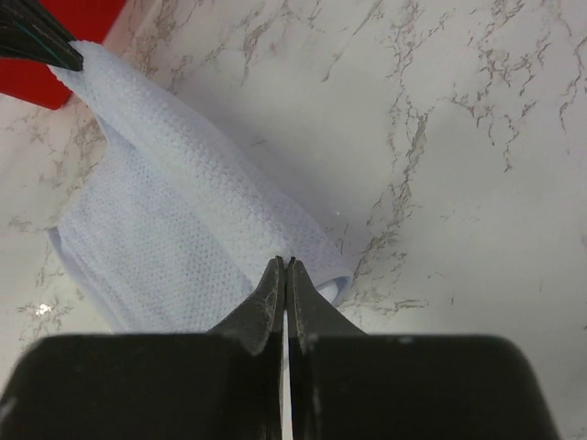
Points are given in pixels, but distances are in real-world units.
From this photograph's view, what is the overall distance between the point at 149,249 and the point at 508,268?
0.245m

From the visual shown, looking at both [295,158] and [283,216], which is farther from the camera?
[295,158]

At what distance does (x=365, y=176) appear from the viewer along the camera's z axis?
0.224 meters

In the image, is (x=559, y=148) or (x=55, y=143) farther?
(x=55, y=143)

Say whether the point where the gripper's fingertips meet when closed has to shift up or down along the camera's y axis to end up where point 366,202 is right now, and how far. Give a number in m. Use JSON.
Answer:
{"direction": "up", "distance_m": 0.032}

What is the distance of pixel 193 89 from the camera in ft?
0.955

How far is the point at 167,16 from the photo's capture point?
315 mm

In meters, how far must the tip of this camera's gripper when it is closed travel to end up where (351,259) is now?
0.082

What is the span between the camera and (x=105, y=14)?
330 millimetres

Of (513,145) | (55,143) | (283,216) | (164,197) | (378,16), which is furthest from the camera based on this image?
(55,143)

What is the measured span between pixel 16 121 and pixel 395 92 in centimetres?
40.7

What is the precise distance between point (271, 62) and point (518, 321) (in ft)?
0.750

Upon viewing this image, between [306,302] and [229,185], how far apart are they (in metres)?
0.095

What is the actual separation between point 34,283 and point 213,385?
401 millimetres

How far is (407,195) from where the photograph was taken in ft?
0.696

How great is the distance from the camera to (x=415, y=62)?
22.0 centimetres

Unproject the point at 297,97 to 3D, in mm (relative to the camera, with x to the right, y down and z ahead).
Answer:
(4, -86, 251)

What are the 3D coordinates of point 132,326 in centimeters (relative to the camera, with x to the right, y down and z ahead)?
(-12.5, 8.3, 28.0)

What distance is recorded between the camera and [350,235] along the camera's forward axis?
0.733 ft

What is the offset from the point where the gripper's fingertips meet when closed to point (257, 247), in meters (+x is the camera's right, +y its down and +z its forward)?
(-0.014, -0.009, 0.019)

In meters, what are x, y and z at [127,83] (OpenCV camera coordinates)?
(-0.100, -0.083, 0.215)

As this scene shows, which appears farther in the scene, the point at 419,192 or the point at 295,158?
the point at 295,158

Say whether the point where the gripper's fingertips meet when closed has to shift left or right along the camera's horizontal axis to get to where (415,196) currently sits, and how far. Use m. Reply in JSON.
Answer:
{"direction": "right", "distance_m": 0.074}

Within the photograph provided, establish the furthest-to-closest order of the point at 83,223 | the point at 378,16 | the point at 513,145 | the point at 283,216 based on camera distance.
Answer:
the point at 83,223 → the point at 378,16 → the point at 513,145 → the point at 283,216

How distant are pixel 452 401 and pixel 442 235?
186mm

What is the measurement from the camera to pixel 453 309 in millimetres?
195

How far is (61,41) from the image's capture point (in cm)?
22.3
